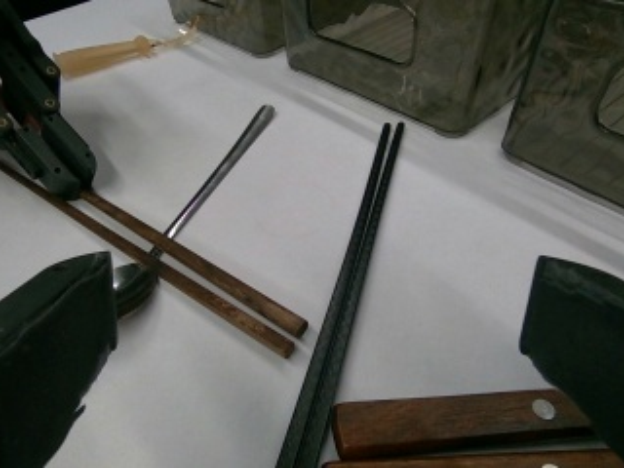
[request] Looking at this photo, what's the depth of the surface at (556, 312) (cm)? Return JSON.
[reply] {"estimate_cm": 8.1}
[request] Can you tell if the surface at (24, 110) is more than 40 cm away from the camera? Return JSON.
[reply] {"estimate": false}
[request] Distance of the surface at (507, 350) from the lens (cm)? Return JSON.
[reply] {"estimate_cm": 15.3}
